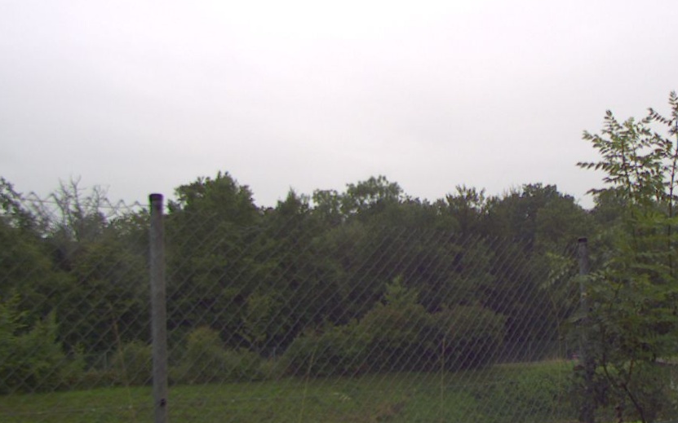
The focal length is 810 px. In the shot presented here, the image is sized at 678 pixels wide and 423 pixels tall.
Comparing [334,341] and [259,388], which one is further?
[334,341]

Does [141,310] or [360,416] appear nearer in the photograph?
[360,416]

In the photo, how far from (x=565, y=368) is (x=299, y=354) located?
42344 mm

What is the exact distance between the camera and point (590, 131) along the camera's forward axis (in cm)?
583

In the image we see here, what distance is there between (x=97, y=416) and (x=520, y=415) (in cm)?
2418

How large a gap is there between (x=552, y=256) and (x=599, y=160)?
1.06 metres

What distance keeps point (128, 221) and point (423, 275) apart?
28822 mm

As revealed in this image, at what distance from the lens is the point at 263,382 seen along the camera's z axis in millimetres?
45307

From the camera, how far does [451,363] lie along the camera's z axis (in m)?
51.5

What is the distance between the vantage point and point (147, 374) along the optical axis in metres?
42.3

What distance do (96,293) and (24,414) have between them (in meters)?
22.9

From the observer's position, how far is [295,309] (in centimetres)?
6565

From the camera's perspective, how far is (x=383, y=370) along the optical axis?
4976cm

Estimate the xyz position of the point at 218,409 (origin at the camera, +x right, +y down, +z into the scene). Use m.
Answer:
(-6.03, 9.69, 41.28)

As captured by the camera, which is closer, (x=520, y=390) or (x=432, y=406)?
(x=432, y=406)

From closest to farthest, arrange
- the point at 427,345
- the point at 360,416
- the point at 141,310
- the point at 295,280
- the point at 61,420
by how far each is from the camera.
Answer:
the point at 61,420, the point at 360,416, the point at 427,345, the point at 141,310, the point at 295,280

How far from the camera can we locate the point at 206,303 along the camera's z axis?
238 feet

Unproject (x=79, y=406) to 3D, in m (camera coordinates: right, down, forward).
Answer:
(-12.00, 8.85, 38.96)

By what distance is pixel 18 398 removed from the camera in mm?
38766

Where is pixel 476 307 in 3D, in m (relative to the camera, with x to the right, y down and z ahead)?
(8.99, 6.01, 51.59)

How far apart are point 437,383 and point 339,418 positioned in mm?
8271

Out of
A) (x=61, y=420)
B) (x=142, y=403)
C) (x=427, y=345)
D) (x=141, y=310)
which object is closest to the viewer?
(x=61, y=420)

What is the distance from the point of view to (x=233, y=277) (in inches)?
2603
